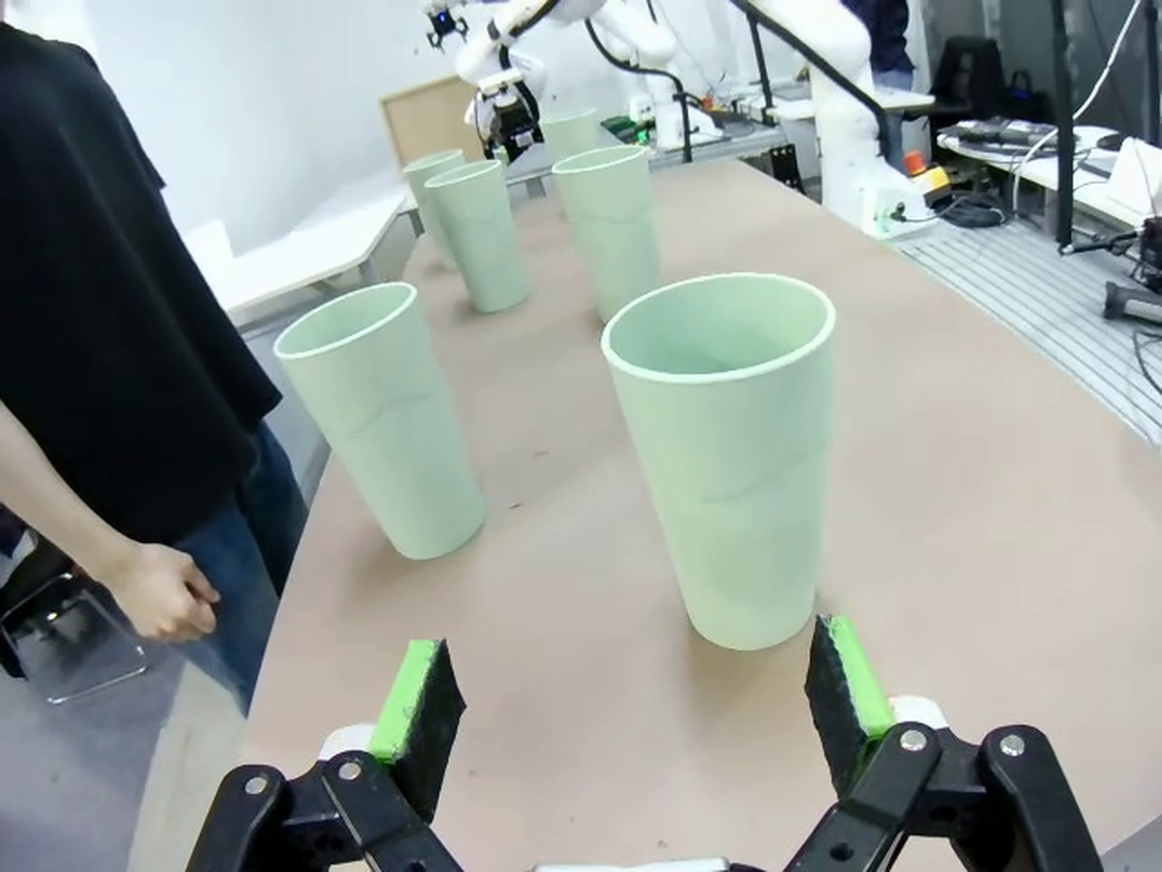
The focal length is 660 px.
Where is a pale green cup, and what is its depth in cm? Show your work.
Position in the image: (745, 540)
Edge pixels: (648, 488), (828, 432)
Span in the image = √((828 - 648)² + (488 - 432)²) = 189 px
True span ≈ 7.3 cm
Distance from the camera = focal length · true span / span in the image = 660 · 7.3 / 189 = 25.5 cm
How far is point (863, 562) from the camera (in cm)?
32.8
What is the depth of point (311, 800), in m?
0.090
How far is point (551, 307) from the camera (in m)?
0.701
